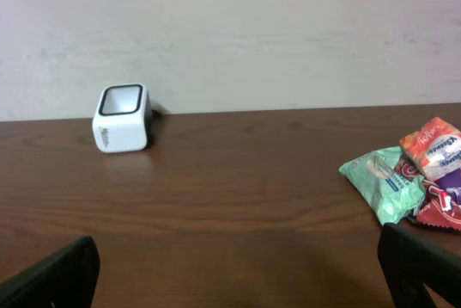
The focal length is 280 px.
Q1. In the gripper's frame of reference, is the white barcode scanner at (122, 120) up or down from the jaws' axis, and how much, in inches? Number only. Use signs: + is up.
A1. -2.8

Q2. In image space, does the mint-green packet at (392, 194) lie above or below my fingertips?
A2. above

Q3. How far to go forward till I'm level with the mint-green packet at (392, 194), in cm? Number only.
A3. 18.7

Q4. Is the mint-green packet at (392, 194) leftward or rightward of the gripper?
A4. right

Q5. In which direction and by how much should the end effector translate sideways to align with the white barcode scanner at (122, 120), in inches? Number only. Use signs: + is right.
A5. -7.3

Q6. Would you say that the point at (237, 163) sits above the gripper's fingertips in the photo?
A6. yes

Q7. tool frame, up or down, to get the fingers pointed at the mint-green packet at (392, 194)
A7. down

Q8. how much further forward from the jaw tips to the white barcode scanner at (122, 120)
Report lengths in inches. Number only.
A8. 14.7

